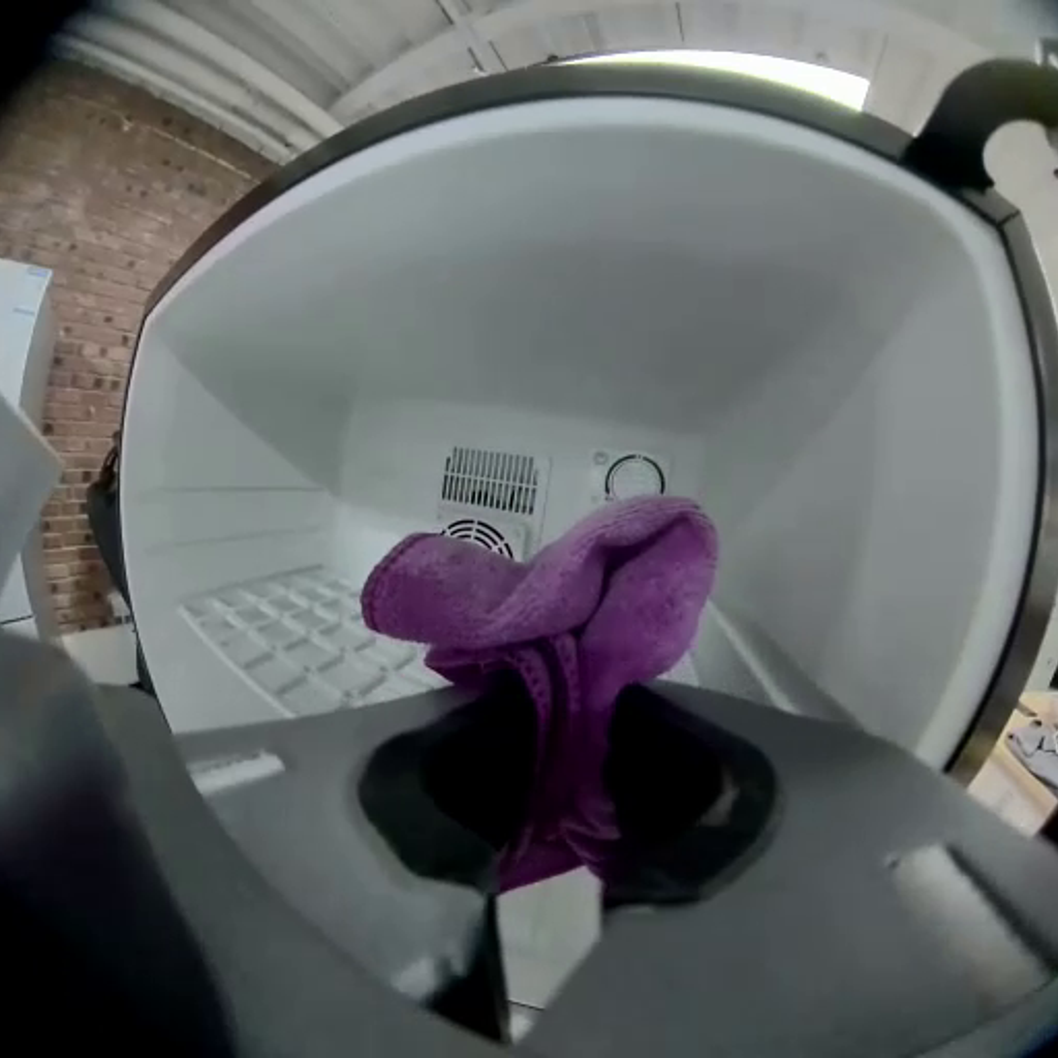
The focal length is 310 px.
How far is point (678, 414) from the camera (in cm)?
20.3
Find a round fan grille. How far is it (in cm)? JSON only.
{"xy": [472, 530], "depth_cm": 24.3}
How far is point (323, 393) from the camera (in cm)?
22.1
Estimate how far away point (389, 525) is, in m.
0.258
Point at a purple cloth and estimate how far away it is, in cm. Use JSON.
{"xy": [600, 612], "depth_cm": 9.0}
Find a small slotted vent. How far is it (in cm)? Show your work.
Position in the image: (480, 480)
Opposite edges: (487, 508), (495, 452)
Apparent size = √((495 − 487)² + (508 − 452)²) = 57 px
Real size ≈ 4.3 cm
Distance from the camera = focal length × real size / apparent size = 310 × 4.3 / 57 = 23.4 cm
